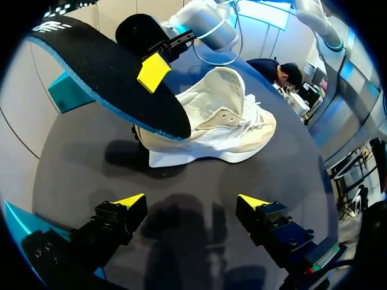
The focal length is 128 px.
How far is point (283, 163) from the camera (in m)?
0.244
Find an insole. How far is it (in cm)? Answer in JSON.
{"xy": [103, 73], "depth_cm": 5.7}
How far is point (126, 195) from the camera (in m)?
0.192
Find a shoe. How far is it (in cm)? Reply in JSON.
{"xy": [224, 124], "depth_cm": 16.7}
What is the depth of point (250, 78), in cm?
46.6
